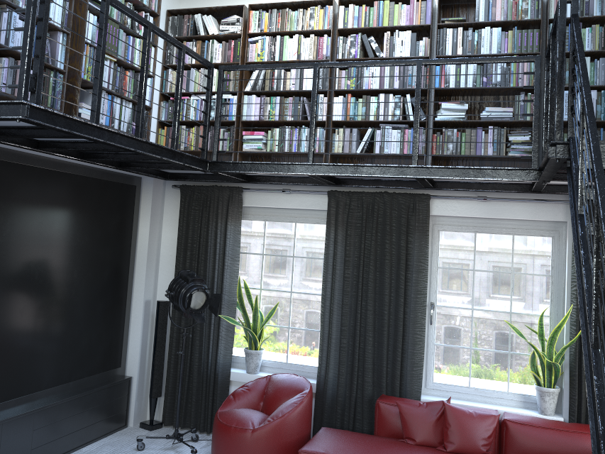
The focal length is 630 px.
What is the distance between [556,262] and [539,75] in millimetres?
1720

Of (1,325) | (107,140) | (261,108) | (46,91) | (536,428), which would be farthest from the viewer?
(261,108)

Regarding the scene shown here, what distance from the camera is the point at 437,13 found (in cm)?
543

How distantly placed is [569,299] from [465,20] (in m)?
2.51

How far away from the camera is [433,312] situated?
5.75 m

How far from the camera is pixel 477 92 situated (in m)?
5.46

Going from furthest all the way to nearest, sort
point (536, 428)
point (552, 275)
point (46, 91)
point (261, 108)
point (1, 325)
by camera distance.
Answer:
1. point (261, 108)
2. point (552, 275)
3. point (536, 428)
4. point (1, 325)
5. point (46, 91)

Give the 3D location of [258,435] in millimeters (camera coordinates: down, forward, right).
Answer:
(1629, 5041, -347)

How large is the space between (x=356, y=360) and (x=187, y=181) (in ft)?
8.00

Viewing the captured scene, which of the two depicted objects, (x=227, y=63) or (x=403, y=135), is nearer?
(x=403, y=135)

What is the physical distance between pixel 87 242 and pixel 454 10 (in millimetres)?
3895

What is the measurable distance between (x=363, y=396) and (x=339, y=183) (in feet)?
6.28

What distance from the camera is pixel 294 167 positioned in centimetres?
509

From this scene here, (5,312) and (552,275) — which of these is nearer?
(5,312)

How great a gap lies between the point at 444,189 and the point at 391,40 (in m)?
1.41

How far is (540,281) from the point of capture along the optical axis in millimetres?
5516

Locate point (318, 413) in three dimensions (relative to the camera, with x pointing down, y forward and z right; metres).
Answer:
(1.68, 5.82, 0.14)

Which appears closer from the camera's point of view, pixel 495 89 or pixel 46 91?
pixel 46 91

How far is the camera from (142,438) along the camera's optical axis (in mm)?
5520

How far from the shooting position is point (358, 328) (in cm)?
569

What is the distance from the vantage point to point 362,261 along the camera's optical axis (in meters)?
5.70

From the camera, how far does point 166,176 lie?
6.36 metres

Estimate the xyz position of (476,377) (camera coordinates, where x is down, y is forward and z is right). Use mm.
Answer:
(1312, 5644, 1524)
